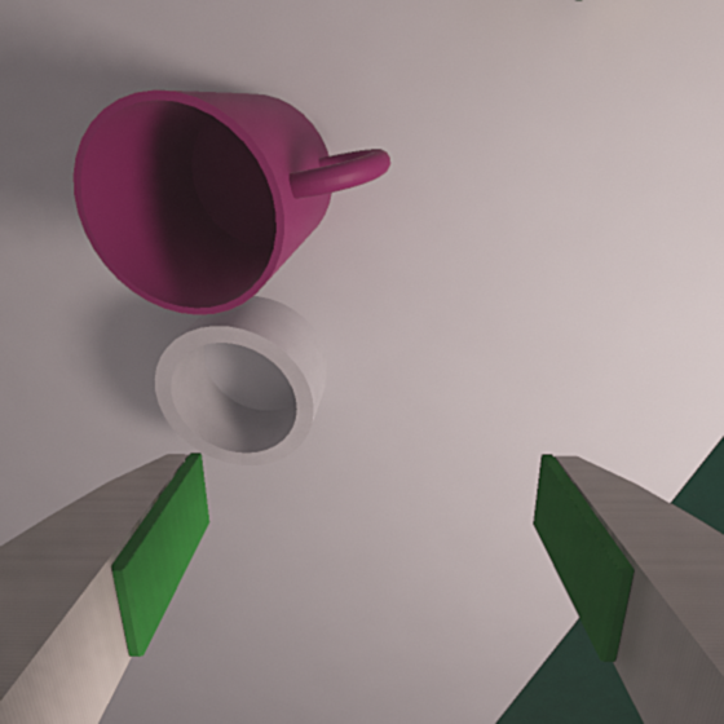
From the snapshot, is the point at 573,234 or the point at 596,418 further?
the point at 596,418

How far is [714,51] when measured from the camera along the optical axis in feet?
0.741

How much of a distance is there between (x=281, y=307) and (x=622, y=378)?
0.705ft

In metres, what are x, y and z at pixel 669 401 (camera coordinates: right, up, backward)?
(0.191, -0.025, -0.309)

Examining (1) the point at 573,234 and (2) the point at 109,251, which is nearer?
(2) the point at 109,251

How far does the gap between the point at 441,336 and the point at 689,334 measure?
142mm

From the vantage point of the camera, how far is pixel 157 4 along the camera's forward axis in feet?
0.803

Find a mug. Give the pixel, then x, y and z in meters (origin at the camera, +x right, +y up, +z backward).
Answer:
(206,193), at (-0.088, 0.095, -0.281)

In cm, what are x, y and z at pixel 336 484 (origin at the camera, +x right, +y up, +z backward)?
(-1.9, -9.2, -37.4)

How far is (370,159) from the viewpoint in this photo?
195 mm

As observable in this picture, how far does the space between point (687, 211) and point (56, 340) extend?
397mm

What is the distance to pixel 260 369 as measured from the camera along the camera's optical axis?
1.101 ft

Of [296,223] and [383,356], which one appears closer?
[296,223]

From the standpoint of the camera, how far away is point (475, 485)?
35.9cm

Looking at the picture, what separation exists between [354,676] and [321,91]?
50.4 centimetres

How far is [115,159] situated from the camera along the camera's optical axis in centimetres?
20.2

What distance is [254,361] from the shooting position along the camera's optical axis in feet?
1.093

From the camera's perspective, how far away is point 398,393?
1.085 feet
